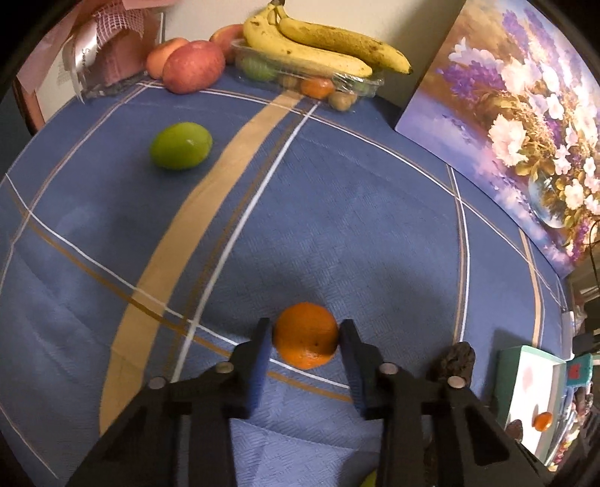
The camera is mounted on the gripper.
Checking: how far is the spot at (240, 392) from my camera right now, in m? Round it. 0.07 meters
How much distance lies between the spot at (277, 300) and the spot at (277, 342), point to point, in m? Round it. 0.03 meters
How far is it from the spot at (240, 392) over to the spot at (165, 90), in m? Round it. 0.32 meters
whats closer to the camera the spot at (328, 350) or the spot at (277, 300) the spot at (328, 350)
